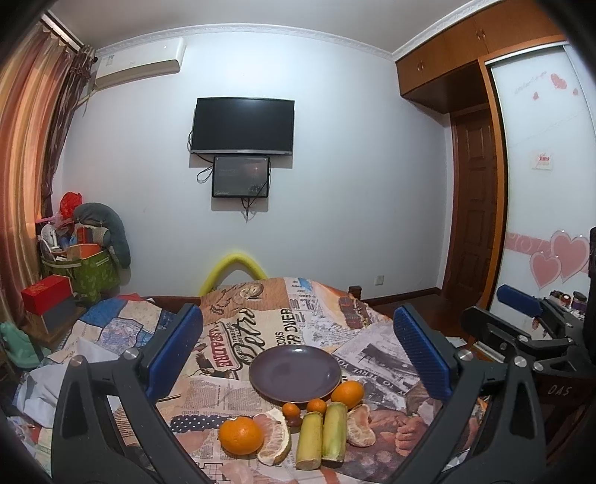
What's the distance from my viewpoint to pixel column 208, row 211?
1.54 metres
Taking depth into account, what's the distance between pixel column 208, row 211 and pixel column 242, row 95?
0.92 metres
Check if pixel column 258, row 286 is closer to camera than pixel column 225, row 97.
yes
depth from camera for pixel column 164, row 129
1.35 metres
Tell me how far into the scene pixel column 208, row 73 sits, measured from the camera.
1.34 metres
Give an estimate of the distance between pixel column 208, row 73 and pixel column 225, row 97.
0.33 metres
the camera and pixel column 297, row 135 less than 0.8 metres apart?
no
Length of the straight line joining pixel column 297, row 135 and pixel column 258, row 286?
1.23 metres
